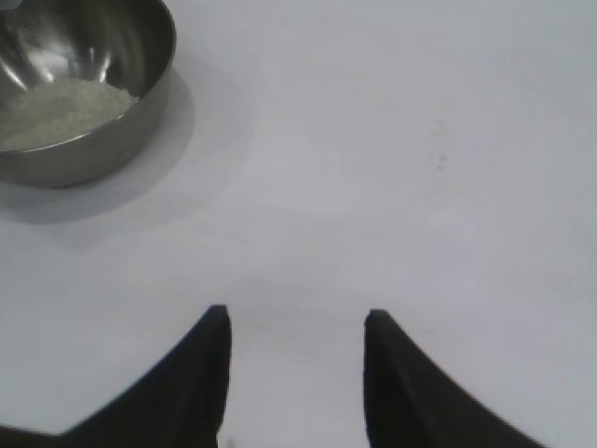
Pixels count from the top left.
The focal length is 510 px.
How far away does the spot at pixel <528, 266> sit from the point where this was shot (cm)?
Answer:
It's about 37.6 centimetres away.
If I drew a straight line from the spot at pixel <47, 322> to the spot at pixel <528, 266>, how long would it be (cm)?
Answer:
~34.0 centimetres
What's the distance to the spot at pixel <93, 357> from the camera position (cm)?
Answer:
Estimated at 33.6 centimetres.
